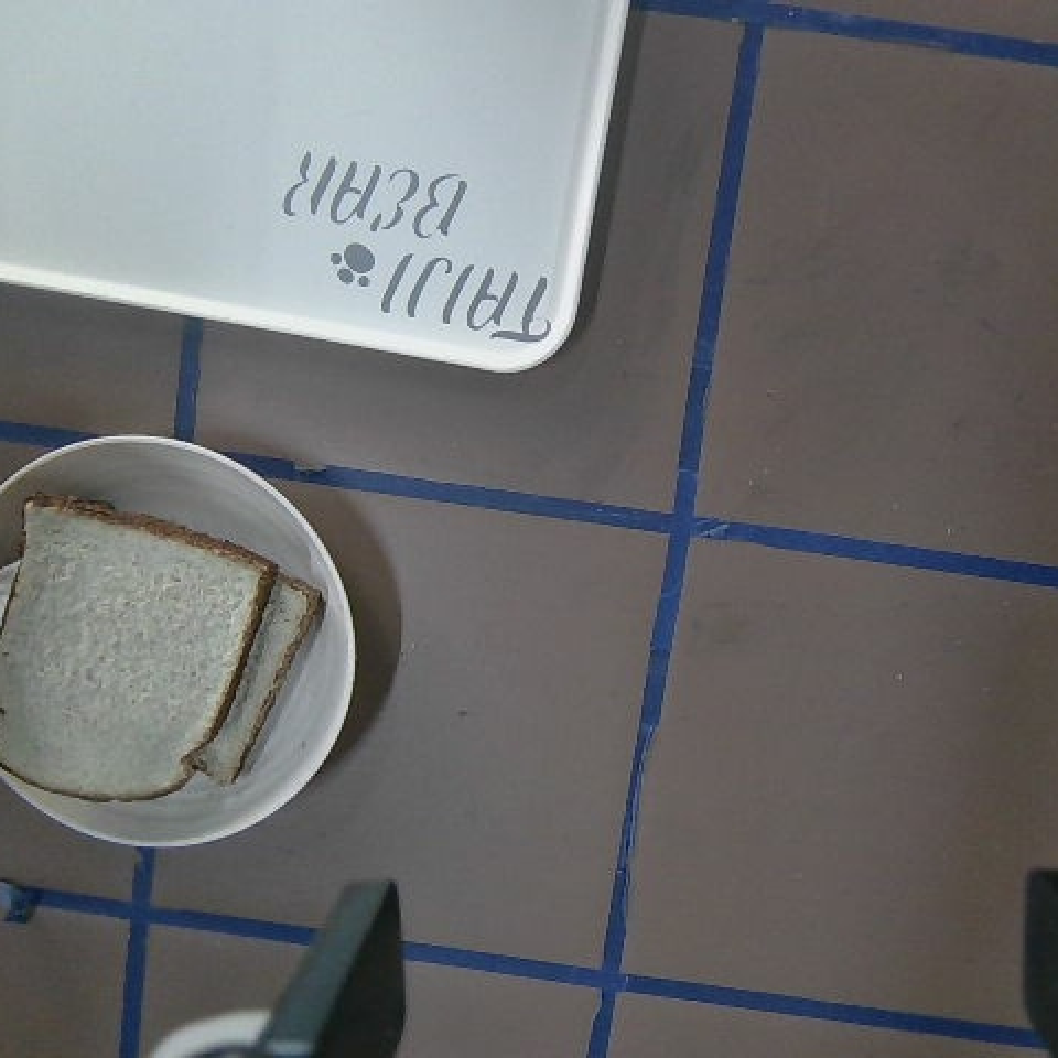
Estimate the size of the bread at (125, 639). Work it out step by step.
True size ≈ 13.9 cm
Endpoints: (86, 797), (155, 519)
Size in the image = √((155 − 86)² + (797 − 519)²) = 286 px
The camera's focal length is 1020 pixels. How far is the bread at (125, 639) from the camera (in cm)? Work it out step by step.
Depth = focal length × true size ÷ size in the image = 1020 × 13.9 ÷ 286 = 49.6 cm
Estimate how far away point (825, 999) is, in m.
0.523
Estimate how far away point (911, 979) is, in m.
0.521
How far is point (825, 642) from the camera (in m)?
0.501
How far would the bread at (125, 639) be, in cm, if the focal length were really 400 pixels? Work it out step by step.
Depth = focal length × true size ÷ size in the image = 400 × 13.9 ÷ 286 = 19.4 cm
